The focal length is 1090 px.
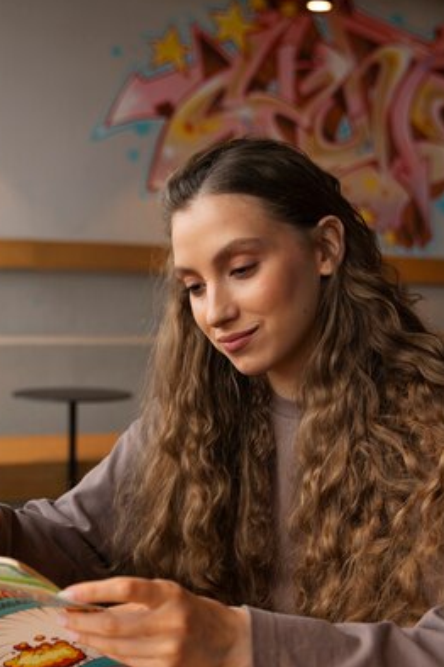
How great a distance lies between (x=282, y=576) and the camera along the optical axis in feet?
4.70

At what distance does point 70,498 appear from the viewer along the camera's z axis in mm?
1621

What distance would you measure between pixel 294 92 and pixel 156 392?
4406mm

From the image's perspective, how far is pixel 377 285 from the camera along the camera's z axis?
1439 millimetres

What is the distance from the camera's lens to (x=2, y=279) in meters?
5.04

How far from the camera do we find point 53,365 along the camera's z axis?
204 inches

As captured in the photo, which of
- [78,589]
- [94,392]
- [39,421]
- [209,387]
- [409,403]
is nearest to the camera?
[78,589]

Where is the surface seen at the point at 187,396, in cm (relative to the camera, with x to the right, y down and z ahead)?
(-5, 9, 154)

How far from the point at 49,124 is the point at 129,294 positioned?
900 mm

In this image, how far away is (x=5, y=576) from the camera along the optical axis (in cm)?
89

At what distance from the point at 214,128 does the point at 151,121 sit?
1.16ft

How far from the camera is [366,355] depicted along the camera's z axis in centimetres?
140

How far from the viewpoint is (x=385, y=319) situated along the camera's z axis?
4.63 ft

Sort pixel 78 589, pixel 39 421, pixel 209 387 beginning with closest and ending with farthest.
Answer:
1. pixel 78 589
2. pixel 209 387
3. pixel 39 421

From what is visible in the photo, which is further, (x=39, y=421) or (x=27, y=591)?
(x=39, y=421)

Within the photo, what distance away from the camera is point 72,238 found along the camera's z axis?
5314 mm

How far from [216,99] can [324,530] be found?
179 inches

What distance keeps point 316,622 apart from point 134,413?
4393 mm

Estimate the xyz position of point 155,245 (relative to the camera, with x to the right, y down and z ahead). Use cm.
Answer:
(-33, -44, 537)

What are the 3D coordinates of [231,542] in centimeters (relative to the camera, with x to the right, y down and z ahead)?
(1, 28, 146)

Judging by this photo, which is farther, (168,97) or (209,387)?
(168,97)

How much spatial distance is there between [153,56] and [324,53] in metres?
0.99
